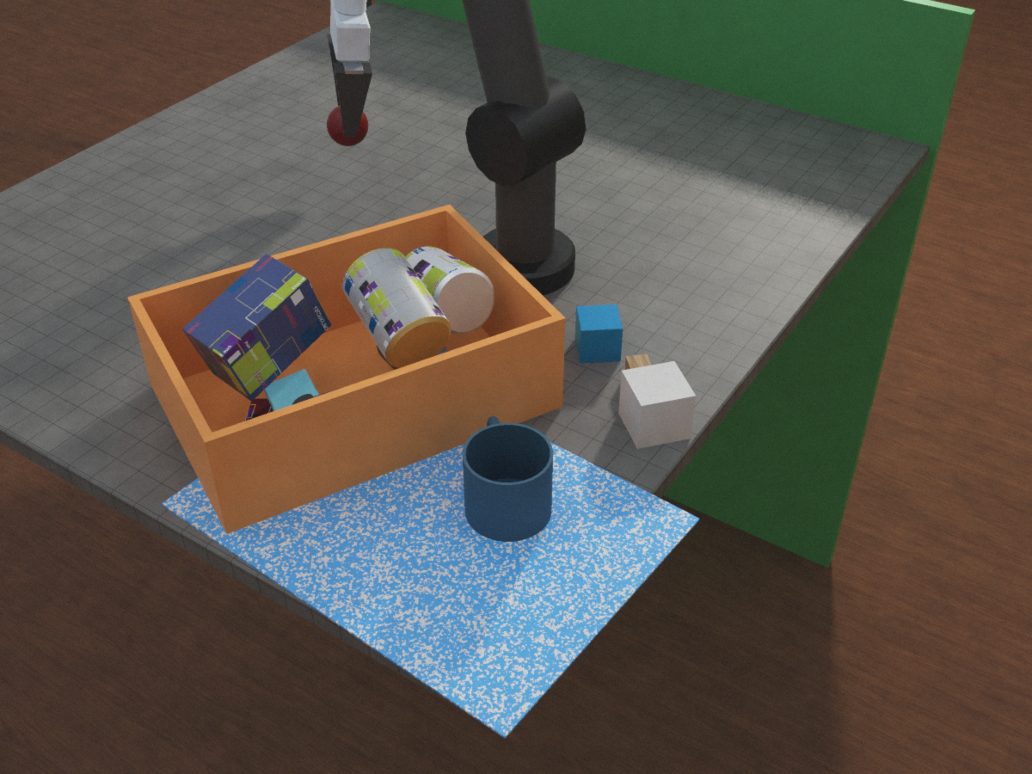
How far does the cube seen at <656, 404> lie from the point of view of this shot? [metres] 1.164 metres
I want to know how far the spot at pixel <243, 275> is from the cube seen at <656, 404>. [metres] 0.445 metres
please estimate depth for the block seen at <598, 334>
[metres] 1.282 metres
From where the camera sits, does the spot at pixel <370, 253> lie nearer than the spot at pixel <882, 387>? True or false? true
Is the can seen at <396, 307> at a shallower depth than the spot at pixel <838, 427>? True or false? true
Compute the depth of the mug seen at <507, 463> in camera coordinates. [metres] 1.141 metres
